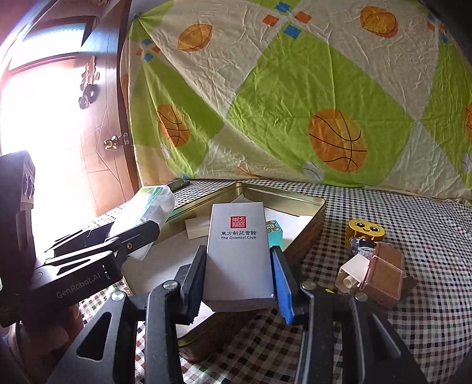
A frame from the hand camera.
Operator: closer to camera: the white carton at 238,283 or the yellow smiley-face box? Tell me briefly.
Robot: The white carton, I think.
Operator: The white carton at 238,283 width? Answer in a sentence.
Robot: That'd be about 4 cm.
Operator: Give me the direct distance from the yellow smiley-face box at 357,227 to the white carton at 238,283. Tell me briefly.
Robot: Close to 22 cm.
